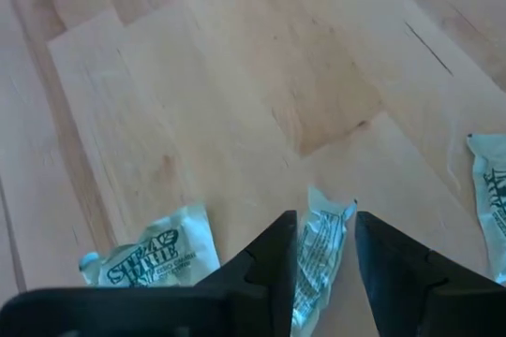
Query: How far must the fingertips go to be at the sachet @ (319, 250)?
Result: 1.0 centimetres.
